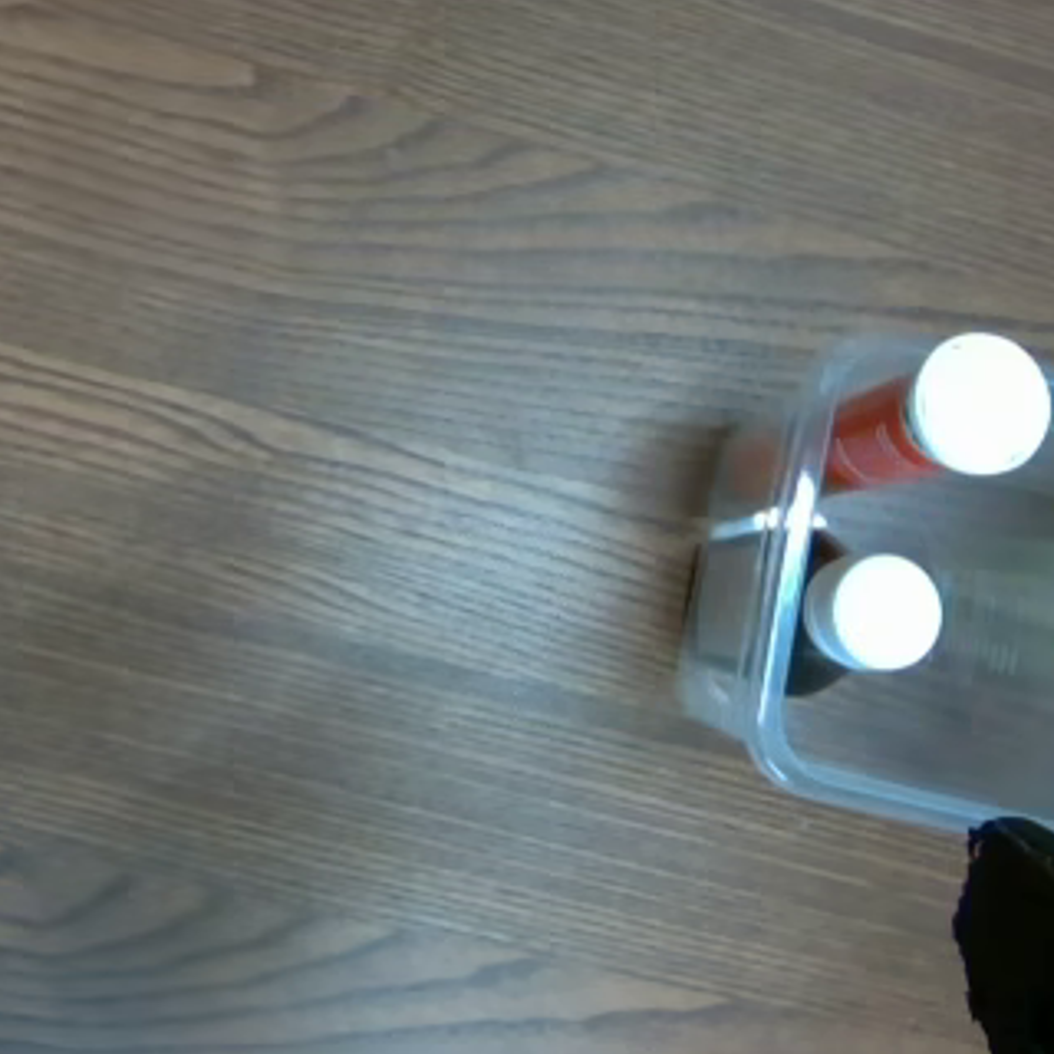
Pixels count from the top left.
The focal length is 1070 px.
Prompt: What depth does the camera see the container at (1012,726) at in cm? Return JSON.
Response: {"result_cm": 39.7}

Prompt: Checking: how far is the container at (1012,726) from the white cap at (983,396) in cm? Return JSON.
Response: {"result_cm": 19.8}

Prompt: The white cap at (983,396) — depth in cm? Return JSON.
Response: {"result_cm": 25.6}

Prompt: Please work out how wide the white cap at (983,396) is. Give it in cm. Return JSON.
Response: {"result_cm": 3.4}

